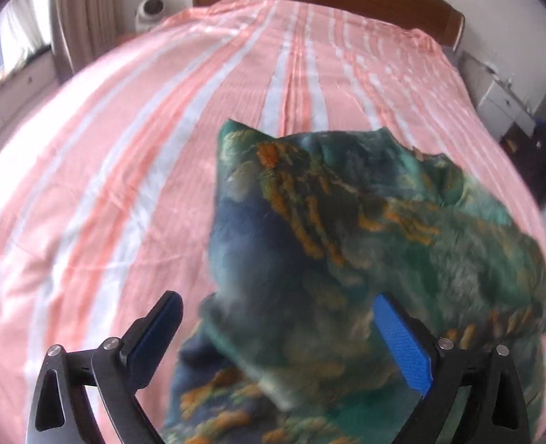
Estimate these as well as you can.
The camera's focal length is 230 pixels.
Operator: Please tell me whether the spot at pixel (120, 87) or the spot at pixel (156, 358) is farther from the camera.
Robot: the spot at pixel (120, 87)
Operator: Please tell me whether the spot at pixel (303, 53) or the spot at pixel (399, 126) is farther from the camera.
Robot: the spot at pixel (303, 53)
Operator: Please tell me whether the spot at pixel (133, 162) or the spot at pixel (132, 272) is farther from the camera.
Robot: the spot at pixel (133, 162)
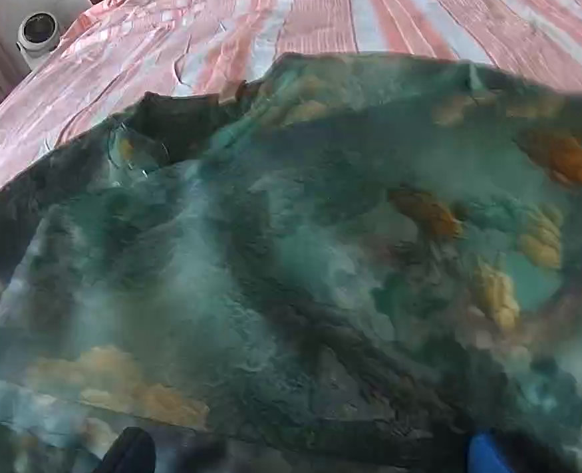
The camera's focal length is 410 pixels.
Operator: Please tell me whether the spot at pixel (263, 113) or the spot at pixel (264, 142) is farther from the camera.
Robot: the spot at pixel (263, 113)
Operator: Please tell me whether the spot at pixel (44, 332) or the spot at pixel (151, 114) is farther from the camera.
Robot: the spot at pixel (151, 114)
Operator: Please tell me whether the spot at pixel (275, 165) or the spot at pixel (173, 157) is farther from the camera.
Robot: the spot at pixel (173, 157)
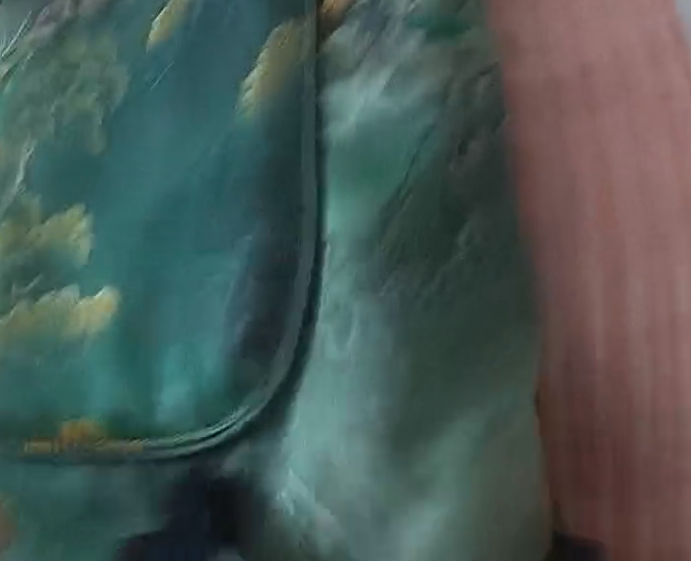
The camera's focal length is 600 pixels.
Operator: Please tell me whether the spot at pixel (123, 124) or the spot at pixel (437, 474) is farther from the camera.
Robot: the spot at pixel (123, 124)
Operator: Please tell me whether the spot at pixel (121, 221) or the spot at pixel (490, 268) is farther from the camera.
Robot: the spot at pixel (121, 221)
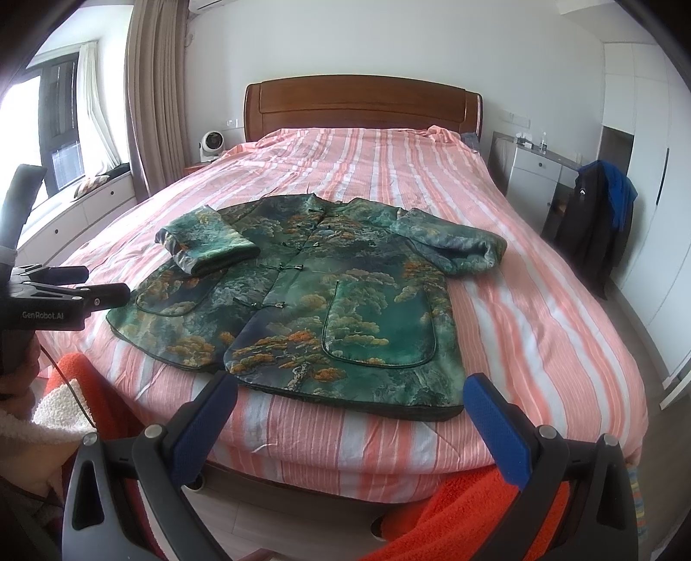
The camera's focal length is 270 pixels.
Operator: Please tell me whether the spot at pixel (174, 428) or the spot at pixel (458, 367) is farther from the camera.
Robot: the spot at pixel (458, 367)
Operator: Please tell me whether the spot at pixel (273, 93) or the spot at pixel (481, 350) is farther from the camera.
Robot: the spot at pixel (273, 93)
